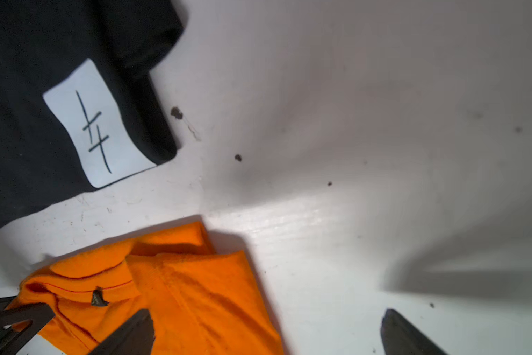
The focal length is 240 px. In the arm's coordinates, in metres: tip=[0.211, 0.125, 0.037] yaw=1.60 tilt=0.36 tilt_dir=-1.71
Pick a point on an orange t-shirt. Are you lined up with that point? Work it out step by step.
Orange t-shirt: at (202, 306)
Where the gripper would land: (287, 269)
Offset right in the image: about -0.045 m
Offset up in the image: about -0.027 m
Image right, in the arm's axes = (cos(yaw), sin(yaw)) = (cos(1.60), sin(1.60)) = (-0.029, 1.000)
Image up, in the arm's axes = (-sin(yaw), cos(yaw)) = (-1.000, -0.029)
Move = offset right * image right + offset up * image up = -0.045 * (-0.029, 1.000) + (-0.027) * (-1.000, -0.029) = (0.028, -0.044) m
New position = tip + move = (0.211, 0.125) + (0.028, -0.044) = (0.239, 0.081) m
Distance to move = sqrt(0.028^2 + (-0.044)^2) = 0.052 m
Lined up (within 0.02 m)? 0.052 >= 0.02, so no
